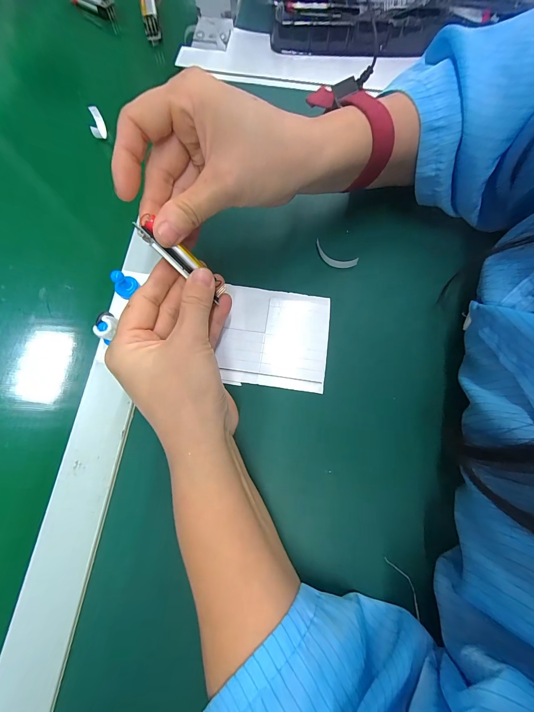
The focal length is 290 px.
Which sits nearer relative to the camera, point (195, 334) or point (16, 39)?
point (195, 334)

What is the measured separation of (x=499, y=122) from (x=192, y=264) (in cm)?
21.7

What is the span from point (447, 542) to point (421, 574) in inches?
1.06

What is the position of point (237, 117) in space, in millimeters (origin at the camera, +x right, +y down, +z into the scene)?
(-16, -125, 154)

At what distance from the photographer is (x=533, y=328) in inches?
6.27

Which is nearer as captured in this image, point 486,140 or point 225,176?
point 225,176

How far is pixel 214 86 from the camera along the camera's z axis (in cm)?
15.1

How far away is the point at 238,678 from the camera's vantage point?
0.127m

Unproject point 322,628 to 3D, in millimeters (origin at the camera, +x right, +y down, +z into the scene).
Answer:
(28, 136, 147)

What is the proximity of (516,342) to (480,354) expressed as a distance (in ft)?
0.085

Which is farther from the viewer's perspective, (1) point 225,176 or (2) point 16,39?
(2) point 16,39

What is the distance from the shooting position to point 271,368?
0.744 feet

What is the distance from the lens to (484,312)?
191 mm

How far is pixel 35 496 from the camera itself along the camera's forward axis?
90.9 cm

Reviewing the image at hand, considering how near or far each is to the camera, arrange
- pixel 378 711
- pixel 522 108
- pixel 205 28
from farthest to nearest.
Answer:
pixel 205 28 → pixel 522 108 → pixel 378 711

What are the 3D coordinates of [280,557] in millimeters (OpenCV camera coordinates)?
(7, 111, 163)

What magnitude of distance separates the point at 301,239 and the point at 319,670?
0.286 metres

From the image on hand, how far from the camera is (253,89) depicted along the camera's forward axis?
0.320 metres

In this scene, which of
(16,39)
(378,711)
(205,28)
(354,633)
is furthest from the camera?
(16,39)

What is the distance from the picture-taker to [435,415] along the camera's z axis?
21.9cm

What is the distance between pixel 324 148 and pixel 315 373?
145 mm

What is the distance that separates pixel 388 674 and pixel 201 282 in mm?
229

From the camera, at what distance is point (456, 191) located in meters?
0.231
